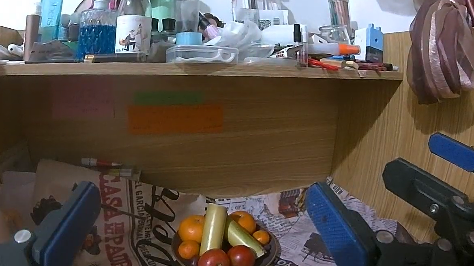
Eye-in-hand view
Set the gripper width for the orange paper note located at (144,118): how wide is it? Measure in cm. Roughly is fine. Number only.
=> 6
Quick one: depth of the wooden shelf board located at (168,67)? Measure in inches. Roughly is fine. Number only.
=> 12
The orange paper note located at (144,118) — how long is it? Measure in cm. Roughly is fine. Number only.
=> 21
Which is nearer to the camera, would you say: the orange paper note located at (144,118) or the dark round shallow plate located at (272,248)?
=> dark round shallow plate
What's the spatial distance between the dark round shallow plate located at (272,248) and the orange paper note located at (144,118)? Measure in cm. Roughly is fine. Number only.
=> 37
